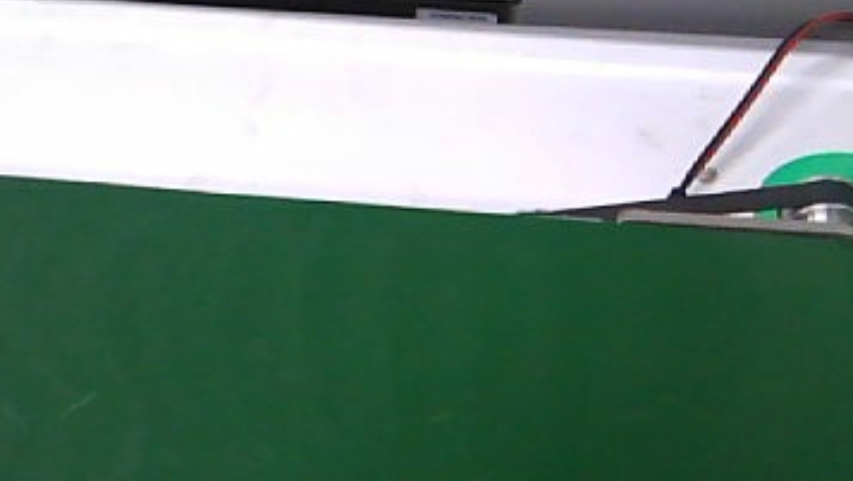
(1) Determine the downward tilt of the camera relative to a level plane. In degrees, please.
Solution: 48
